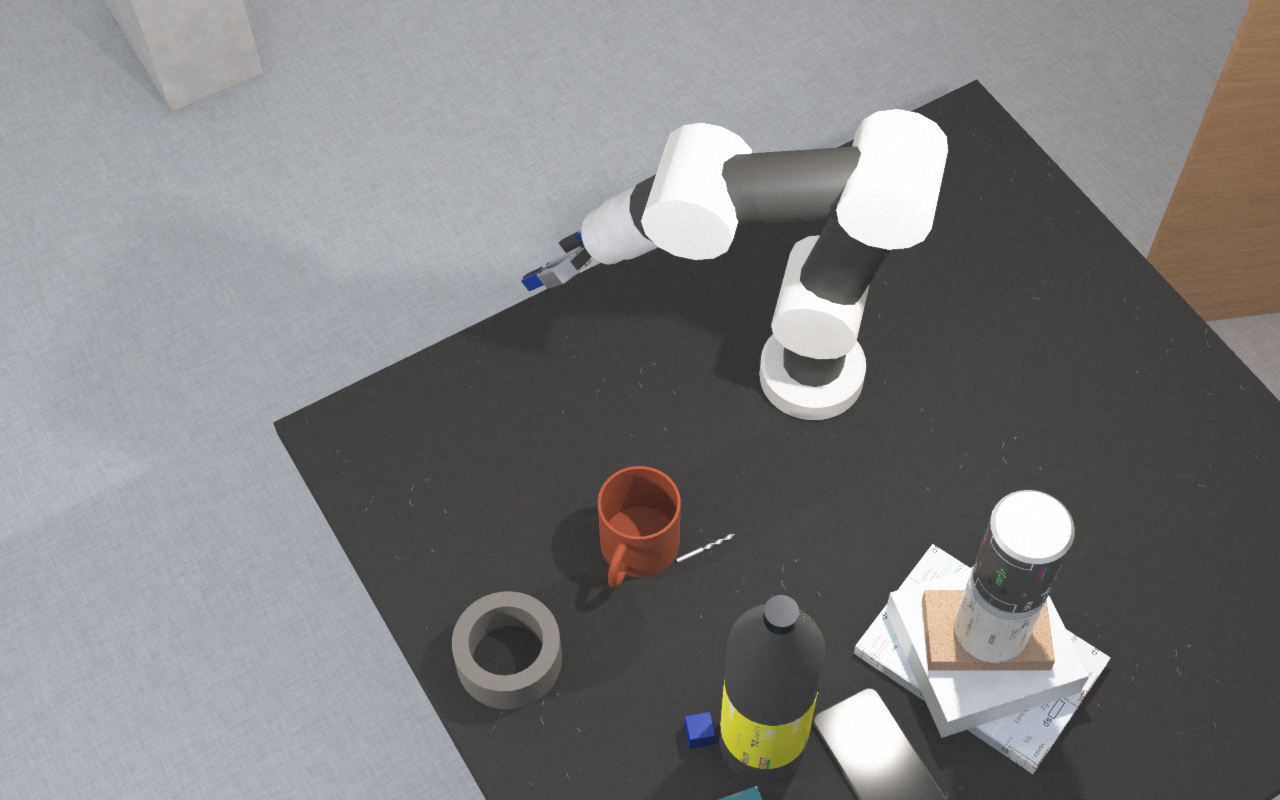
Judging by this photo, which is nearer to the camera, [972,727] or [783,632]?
[783,632]

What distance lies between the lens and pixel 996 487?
1897mm

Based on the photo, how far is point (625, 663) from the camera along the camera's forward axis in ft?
5.877

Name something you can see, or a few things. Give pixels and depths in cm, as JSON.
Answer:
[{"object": "mug", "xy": [638, 514], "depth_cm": 187.9}]

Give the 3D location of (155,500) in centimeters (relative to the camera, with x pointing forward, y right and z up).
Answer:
(270.4, -76.0, -15.8)

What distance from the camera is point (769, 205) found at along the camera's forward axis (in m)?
1.646

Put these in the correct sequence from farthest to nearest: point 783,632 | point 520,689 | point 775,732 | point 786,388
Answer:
point 786,388, point 520,689, point 775,732, point 783,632

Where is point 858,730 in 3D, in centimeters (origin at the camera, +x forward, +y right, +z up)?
(174.2, 22.1, -33.4)

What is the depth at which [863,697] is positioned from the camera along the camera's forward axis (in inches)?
69.31

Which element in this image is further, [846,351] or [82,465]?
[82,465]

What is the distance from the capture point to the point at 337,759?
2.478 metres

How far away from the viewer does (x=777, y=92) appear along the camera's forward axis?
123.50 inches

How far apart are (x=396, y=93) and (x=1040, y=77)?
1176 mm

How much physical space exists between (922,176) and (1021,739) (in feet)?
1.877

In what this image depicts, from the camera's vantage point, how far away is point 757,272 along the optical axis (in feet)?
6.735

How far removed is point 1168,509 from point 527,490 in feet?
2.299

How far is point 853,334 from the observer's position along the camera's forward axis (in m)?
1.796

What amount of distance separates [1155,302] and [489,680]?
0.903 metres
